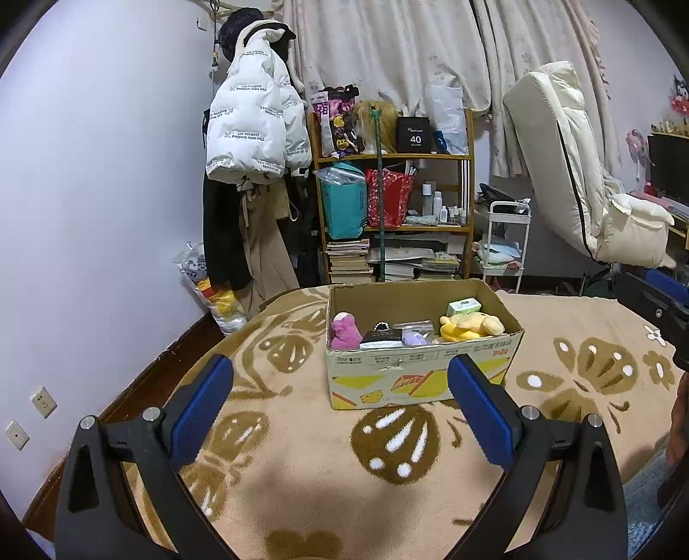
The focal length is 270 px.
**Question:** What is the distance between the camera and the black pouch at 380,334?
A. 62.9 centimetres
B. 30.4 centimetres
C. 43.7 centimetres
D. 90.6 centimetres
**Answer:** B

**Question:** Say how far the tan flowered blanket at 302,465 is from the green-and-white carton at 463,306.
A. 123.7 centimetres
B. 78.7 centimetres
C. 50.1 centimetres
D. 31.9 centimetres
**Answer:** D

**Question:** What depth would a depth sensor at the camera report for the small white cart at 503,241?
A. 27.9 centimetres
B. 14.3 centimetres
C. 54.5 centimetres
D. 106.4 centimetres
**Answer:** D

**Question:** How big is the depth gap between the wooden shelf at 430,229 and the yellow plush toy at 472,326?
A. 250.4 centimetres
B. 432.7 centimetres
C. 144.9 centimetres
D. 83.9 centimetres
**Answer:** D

